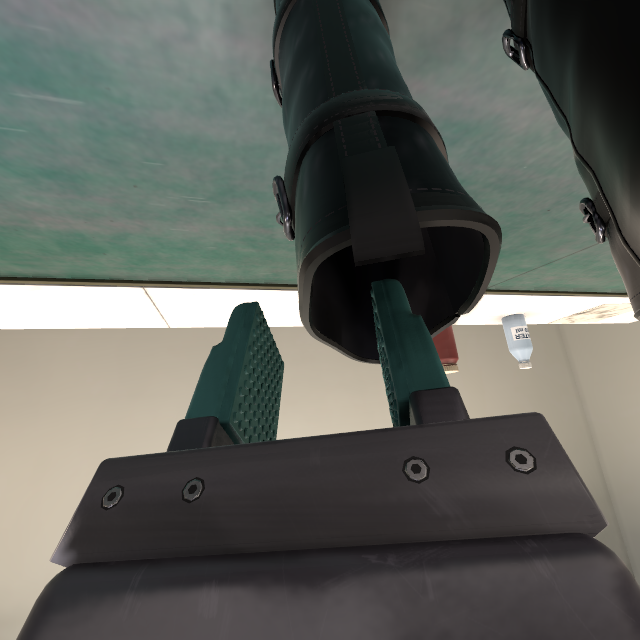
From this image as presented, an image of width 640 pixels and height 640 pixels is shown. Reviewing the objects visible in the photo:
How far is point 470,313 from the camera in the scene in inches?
38.40

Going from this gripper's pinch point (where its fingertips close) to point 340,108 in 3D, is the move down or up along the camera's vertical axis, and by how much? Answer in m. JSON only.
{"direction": "up", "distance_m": 0.059}

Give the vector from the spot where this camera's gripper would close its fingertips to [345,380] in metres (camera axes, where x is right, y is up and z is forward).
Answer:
(0.157, -0.373, 1.857)

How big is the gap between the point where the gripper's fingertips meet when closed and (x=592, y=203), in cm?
13.8

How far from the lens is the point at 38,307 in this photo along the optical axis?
65.5 centimetres

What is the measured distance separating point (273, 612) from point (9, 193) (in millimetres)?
504

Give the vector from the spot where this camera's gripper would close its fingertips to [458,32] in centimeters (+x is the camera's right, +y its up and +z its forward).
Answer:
(10.4, 22.1, 11.1)

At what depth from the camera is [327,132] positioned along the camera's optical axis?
0.085 metres

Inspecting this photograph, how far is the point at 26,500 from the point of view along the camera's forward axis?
1.442 m

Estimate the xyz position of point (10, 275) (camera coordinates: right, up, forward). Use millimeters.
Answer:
(-525, 76, 542)

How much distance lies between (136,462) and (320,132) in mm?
93

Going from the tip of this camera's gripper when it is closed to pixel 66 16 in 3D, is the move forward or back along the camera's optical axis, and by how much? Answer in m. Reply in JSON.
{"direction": "forward", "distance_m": 0.082}

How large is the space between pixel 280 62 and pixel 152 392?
1844 mm

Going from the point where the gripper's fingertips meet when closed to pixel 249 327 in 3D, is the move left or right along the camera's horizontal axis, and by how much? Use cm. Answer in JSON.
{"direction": "left", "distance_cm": 2.6}

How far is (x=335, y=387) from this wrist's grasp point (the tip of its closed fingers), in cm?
187.6

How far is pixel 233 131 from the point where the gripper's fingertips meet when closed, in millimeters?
270

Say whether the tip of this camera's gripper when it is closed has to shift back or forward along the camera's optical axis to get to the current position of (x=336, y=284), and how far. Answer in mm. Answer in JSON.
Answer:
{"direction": "forward", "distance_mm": 36}

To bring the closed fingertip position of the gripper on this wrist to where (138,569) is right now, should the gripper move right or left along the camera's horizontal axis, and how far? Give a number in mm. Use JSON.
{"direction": "left", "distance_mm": 32}

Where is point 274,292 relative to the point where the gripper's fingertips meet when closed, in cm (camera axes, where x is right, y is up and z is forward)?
(-9.8, 6.2, 55.0)

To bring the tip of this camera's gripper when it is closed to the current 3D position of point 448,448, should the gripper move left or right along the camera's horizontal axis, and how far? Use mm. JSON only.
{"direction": "right", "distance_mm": 23}
